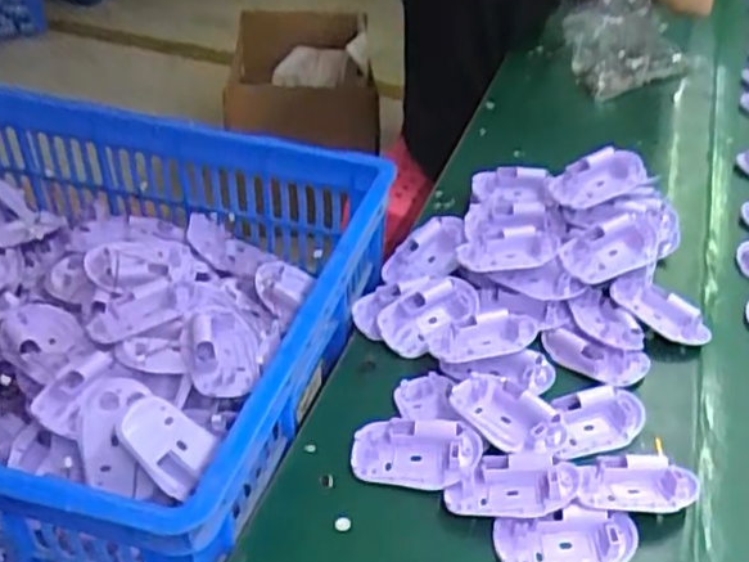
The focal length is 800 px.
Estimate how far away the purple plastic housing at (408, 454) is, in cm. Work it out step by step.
Opposite edges: (350, 452), (481, 457)
Real size ≈ 10.1 cm
Size in pixels = √((481 - 350)² + (457 - 452)²) = 131 px
Depth = focal length · real size / size in pixels = 800 · 10.1 / 131 = 61.7 cm
